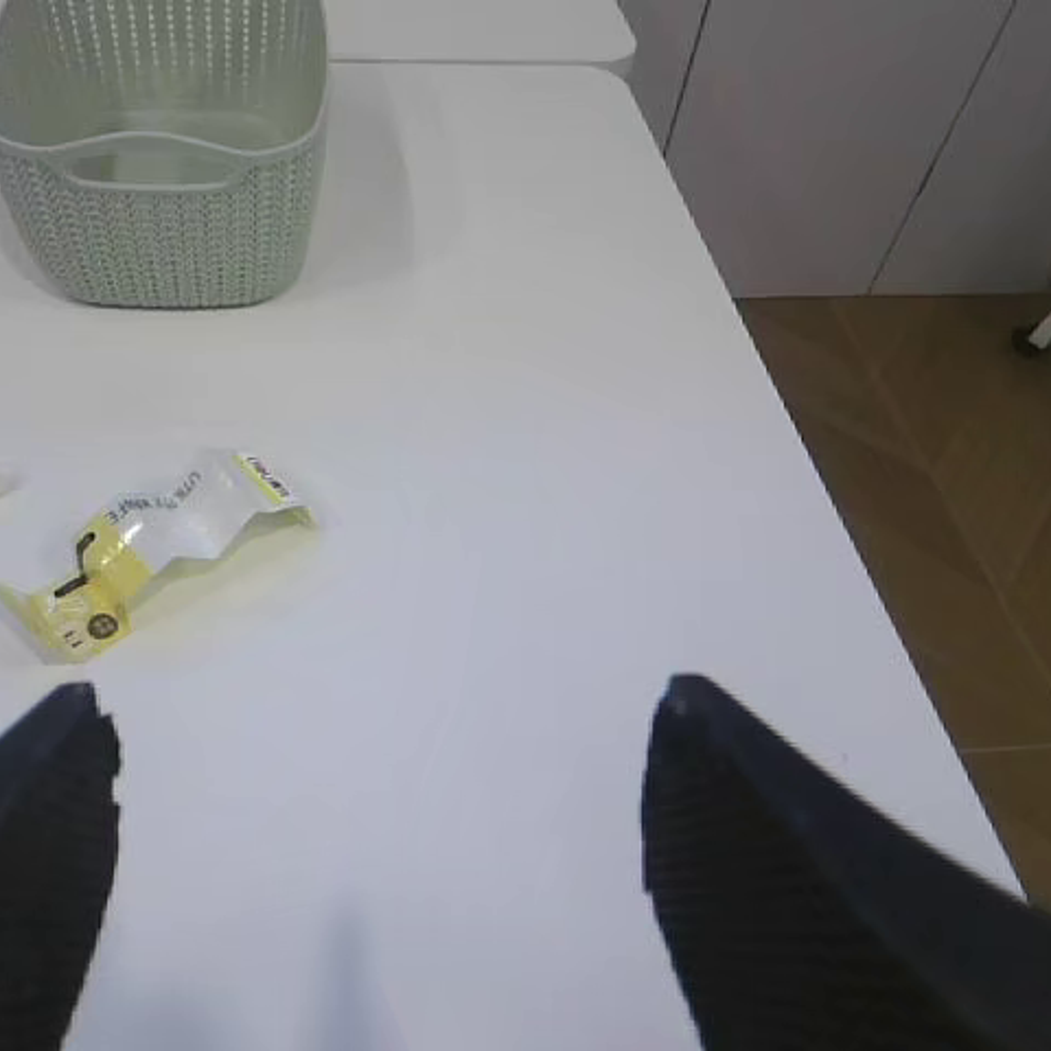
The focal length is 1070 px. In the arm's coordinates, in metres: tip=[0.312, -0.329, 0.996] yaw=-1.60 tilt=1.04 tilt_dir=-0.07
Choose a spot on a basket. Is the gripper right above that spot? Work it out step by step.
Basket: pixel (134, 198)
Spot straight below the gripper: (307, 1045)
Gap right in the image ≈ -0.083 m
Gap up in the image ≈ 0.318 m
Image right, in the arm's axes = (cos(yaw), sin(yaw)) = (cos(-1.60), sin(-1.60)) = (-0.029, -1.000)
Image up, in the arm's axes = (-sin(yaw), cos(yaw)) = (1.000, -0.029)
Move = gap right · image right + gap up · image up = -0.083 · (-0.029, -1.000) + 0.318 · (1.000, -0.029) = (0.320, 0.074) m
New position = tip + move = (0.312, -0.329) + (0.320, 0.074) = (0.632, -0.255) m
Length of the move = √(0.320² + 0.074²) = 0.328 m
Lined up (within 0.02 m)? 0.328 ≥ 0.02, so no
